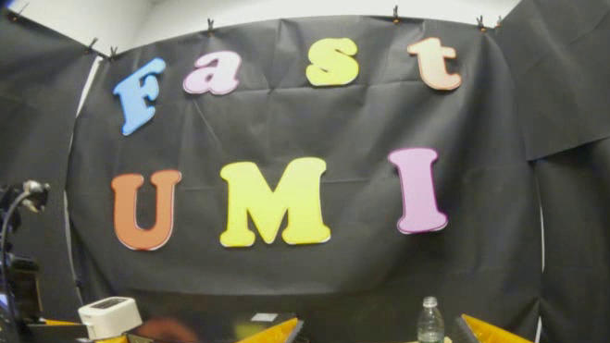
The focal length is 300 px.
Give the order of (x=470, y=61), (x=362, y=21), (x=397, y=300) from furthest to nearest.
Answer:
1. (x=362, y=21)
2. (x=470, y=61)
3. (x=397, y=300)

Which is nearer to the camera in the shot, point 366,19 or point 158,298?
point 158,298

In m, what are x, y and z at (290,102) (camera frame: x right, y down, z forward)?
(-0.063, -0.291, 1.081)

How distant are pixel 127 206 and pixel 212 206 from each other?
1.241ft

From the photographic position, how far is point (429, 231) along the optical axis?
90.5cm

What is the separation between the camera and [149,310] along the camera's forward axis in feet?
2.862

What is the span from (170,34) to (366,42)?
0.937 m

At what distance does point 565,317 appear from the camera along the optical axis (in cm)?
58.2

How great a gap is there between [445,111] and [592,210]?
0.657m

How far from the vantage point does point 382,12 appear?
1173mm

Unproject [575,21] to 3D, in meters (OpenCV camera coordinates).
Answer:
(0.775, -0.598, 0.511)

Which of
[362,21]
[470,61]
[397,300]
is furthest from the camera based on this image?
[362,21]

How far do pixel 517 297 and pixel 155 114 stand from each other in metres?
1.615

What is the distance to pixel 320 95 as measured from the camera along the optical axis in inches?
42.36

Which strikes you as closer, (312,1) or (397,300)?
(397,300)

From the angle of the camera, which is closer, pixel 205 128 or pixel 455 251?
pixel 455 251

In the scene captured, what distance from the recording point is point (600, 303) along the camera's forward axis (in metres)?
0.439

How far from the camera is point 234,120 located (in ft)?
3.496

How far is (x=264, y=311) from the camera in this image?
2.826ft

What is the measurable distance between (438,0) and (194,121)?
4.271 feet

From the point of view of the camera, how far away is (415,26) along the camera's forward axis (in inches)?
44.54

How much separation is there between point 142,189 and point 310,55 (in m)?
0.870

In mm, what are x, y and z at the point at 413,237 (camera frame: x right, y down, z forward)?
(350, 242, 902)
